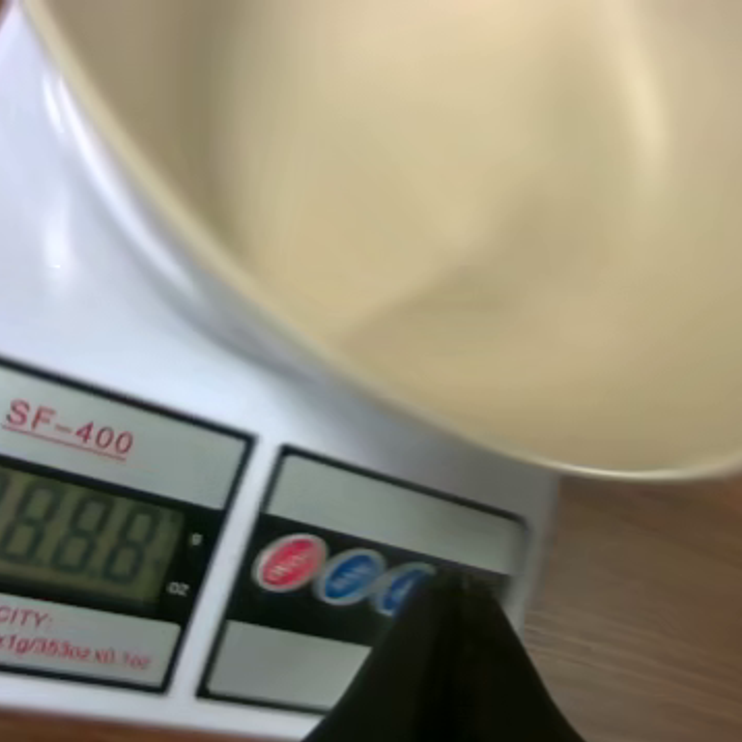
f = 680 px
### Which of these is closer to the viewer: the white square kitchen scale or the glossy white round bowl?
The white square kitchen scale

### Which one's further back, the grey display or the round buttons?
The round buttons

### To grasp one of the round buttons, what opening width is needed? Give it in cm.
1.2 cm

